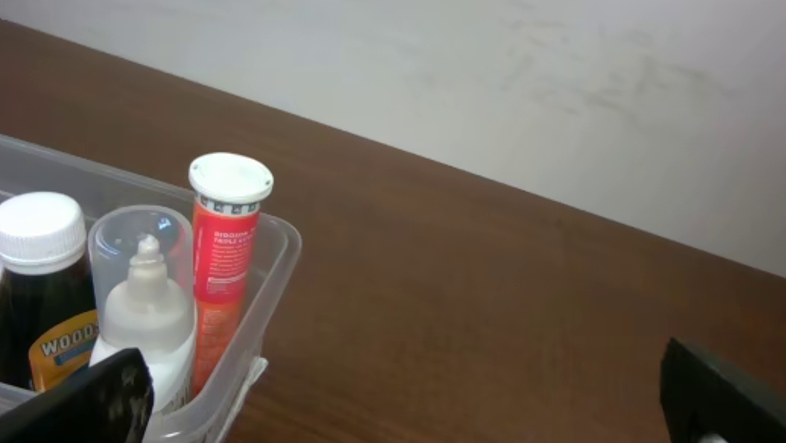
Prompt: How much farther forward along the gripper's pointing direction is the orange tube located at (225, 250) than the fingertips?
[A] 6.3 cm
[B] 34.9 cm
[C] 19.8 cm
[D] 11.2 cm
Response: D

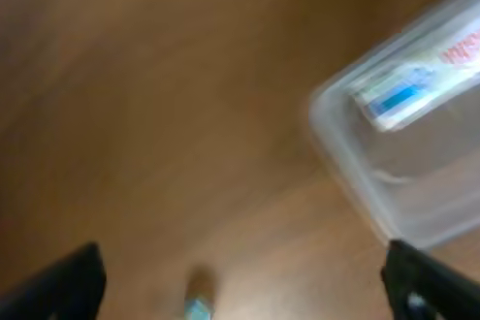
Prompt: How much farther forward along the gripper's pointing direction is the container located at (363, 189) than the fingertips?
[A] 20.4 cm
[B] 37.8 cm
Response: A

